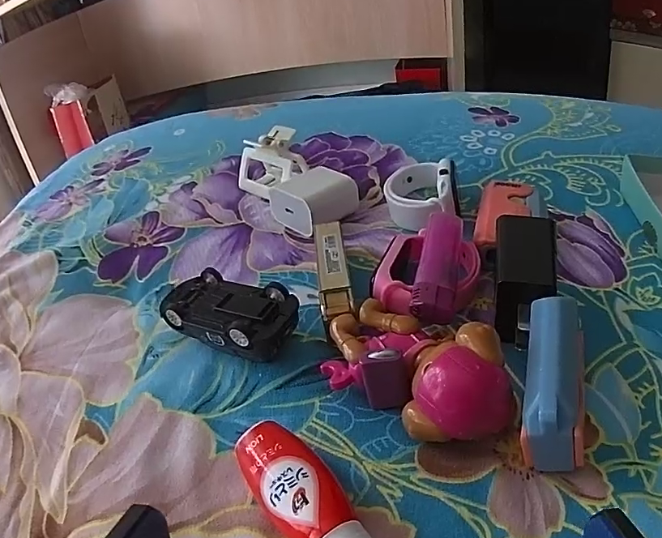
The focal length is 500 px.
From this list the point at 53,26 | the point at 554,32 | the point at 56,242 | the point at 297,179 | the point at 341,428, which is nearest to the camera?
the point at 341,428

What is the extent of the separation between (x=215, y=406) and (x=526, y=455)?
131 millimetres

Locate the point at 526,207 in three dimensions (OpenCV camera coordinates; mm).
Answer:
(114, -39, 279)

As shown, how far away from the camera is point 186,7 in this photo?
1.398 m

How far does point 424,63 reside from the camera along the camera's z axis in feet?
4.831

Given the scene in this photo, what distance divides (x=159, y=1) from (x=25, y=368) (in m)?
1.521

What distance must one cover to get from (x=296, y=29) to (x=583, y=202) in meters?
1.330

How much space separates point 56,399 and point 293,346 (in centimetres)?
13.2

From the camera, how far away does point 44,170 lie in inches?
52.55

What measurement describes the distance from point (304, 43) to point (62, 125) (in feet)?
2.473

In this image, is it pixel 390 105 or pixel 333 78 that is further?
pixel 333 78

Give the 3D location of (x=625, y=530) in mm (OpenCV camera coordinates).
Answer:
(61, 52, 79)

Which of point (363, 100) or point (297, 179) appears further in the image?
point (363, 100)

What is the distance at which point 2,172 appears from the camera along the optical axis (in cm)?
130.6

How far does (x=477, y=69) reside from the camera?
4.543 ft

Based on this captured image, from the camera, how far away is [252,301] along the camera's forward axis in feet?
0.743

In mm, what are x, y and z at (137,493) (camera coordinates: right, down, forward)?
(-82, 88, 178)

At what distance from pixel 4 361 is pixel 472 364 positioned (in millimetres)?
272

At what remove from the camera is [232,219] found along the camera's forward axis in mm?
342

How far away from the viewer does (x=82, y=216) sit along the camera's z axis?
39.1cm

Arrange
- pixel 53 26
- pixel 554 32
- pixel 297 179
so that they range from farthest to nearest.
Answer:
pixel 53 26, pixel 554 32, pixel 297 179

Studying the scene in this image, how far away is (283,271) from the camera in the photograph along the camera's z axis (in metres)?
0.285
